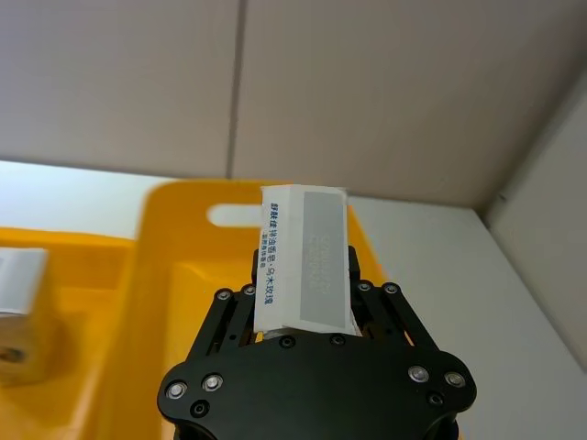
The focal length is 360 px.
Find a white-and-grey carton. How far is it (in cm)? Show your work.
Location: (303, 258)
Edges: (257, 257), (347, 259)
Apparent span = √((347 − 257)² + (259 − 257)²) = 90 px
True span ≈ 3.7 cm
Distance from the camera = focal length × true span / apparent span = 360 × 3.7 / 90 = 14.8 cm
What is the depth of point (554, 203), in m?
0.494
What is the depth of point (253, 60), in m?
0.419
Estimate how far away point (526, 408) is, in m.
0.375
